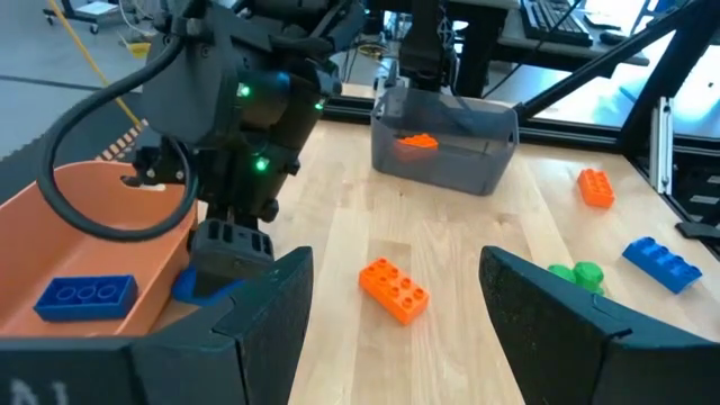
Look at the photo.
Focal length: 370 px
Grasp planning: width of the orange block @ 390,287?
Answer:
~3.6 cm
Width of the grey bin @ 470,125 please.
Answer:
~18.5 cm
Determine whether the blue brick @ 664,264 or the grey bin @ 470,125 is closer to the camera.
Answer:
The blue brick
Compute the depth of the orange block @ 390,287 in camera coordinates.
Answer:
~34.3 cm
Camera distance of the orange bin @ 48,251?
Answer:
~33.7 cm
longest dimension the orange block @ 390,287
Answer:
~6.7 cm
